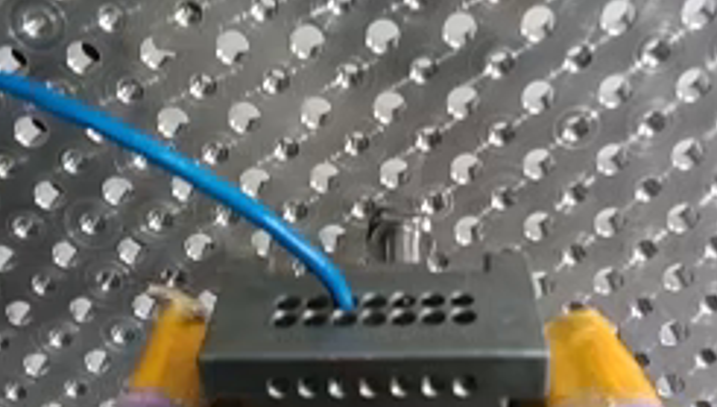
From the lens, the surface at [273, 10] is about 23 centimeters away.
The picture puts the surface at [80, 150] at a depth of 25 centimeters.
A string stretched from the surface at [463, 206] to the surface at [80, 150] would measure 11 centimeters.
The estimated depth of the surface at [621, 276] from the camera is 26 centimeters.
